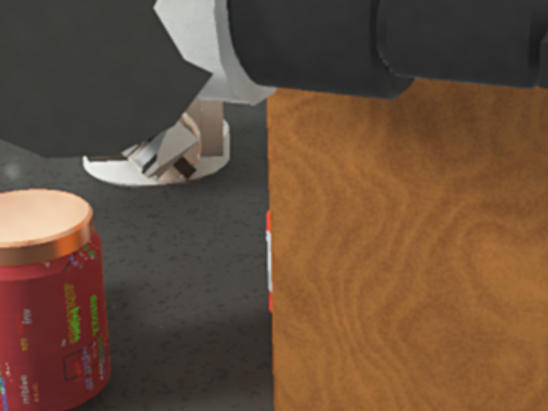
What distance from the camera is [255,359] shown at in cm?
68.4

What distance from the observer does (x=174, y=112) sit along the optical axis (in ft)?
1.203

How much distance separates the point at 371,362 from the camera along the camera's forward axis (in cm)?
55.1

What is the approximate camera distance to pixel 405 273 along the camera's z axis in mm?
527

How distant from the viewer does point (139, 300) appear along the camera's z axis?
760mm

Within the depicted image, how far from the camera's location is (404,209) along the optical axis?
51.5 centimetres

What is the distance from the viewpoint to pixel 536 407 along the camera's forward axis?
53.3 centimetres

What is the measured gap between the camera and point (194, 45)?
35.5 centimetres

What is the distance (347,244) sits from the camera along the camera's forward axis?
1.741 feet
